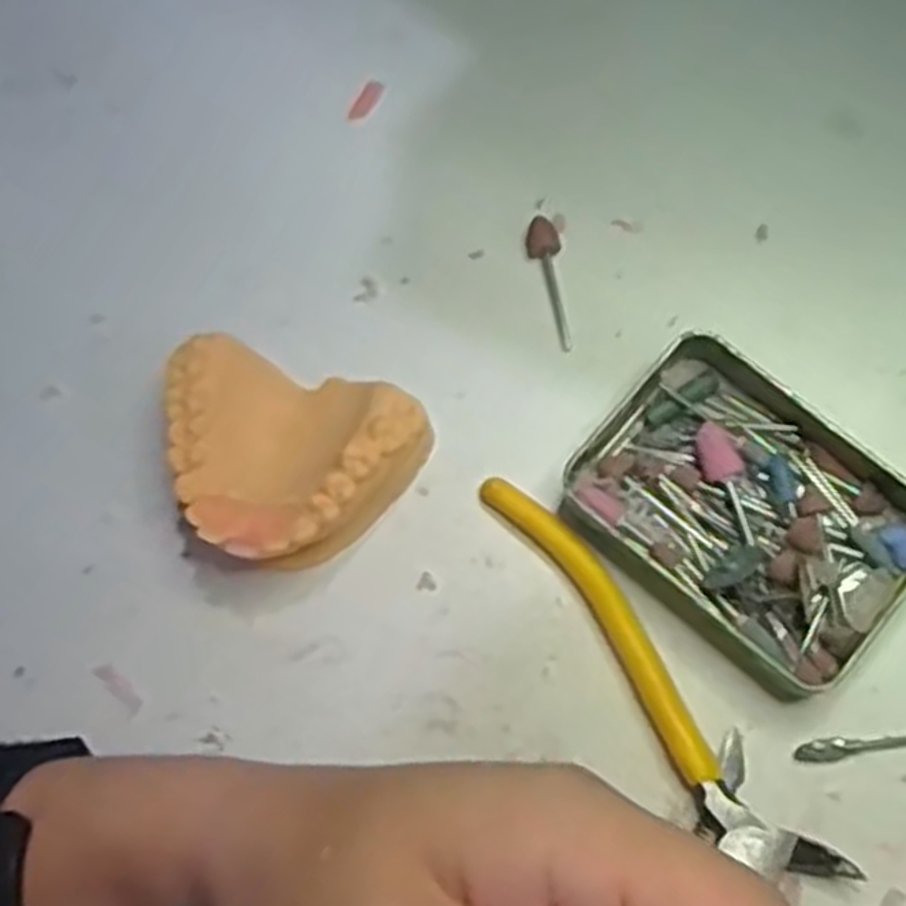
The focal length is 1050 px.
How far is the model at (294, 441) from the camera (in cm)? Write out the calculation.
Endpoints: (164, 446), (433, 446)
Real span ≈ 7.8 cm
Span in the image = 433 − 164 = 269 px
Depth = focal length × real span / span in the image = 1050 × 7.8 / 269 = 30.4 cm
